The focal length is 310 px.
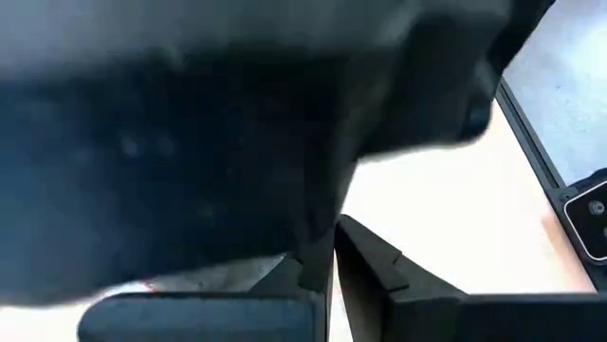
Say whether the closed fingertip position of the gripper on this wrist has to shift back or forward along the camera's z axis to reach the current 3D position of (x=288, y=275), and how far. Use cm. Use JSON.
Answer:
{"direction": "back", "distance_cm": 4.6}

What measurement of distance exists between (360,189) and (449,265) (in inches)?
3.23

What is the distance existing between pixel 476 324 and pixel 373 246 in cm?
4.3

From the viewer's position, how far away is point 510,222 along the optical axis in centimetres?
22.8

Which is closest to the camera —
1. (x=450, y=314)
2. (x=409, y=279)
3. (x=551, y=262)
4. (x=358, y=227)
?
(x=450, y=314)

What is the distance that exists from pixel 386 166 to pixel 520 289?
0.12 m

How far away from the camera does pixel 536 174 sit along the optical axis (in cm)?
24.4

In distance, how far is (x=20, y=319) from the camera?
0.19 meters

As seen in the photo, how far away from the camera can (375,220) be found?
0.751 ft

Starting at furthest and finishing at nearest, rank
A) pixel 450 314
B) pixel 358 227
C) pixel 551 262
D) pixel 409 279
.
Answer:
pixel 551 262
pixel 358 227
pixel 409 279
pixel 450 314

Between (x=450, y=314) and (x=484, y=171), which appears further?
(x=484, y=171)

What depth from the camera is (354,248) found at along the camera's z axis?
79 mm

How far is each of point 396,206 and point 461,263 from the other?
58 millimetres

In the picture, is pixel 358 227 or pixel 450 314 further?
pixel 358 227

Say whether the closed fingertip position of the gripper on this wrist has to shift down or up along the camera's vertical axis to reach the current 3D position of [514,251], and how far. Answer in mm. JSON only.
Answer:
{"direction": "down", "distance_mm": 35}

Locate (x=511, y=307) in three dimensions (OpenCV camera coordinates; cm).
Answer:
(2.3, 1.5, 3.5)

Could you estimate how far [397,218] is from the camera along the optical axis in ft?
0.75

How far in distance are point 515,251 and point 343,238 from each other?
7.59 inches

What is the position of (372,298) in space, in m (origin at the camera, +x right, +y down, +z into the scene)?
(0.014, 0.027, 0.066)

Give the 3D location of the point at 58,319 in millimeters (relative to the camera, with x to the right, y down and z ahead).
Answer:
(-154, 90, 189)

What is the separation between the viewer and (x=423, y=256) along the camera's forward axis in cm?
21.5

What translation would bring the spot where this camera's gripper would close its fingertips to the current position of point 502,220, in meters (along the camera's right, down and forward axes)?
(0.137, 0.016, 0.119)

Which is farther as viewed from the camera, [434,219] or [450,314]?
[434,219]

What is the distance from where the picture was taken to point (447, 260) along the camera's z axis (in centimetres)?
21.3

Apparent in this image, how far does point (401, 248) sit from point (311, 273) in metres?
0.17

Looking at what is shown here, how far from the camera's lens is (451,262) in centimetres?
21.3

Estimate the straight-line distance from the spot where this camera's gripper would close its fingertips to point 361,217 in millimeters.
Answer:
125
